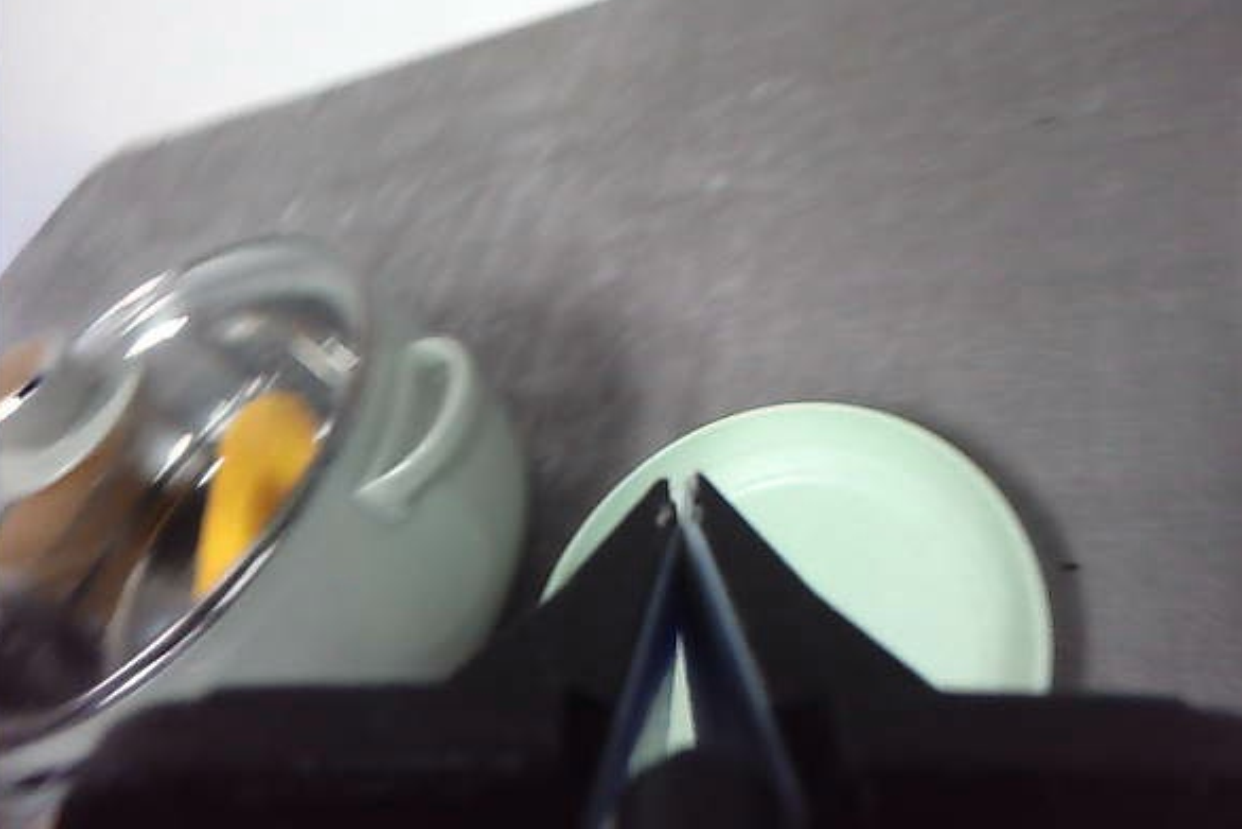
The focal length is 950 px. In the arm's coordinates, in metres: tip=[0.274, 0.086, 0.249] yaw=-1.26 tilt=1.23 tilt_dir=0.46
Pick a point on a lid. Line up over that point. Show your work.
Lid: at (136, 480)
Going straight down, the gripper lands: below the picture
Offset right in the picture ≈ -0.348 m
Offset up in the picture ≈ 0.211 m
Picture right, in the arm's axes = (cos(yaw), sin(yaw)) = (cos(-1.26), sin(-1.26)) = (0.306, -0.952)
Picture up, in the arm's axes = (-sin(yaw), cos(yaw)) = (0.952, 0.306)
Move = offset right × picture right + offset up × picture up = -0.348 × (0.306, -0.952) + 0.211 × (0.952, 0.306) = (0.094, 0.396) m
Goal = tip + move = (0.274, 0.086) + (0.094, 0.396) = (0.368, 0.482) m
Distance to move = √(0.094² + 0.396²) = 0.407 m
Lined up before moving (within 0.02 m)? 0.407 ≥ 0.02, so no
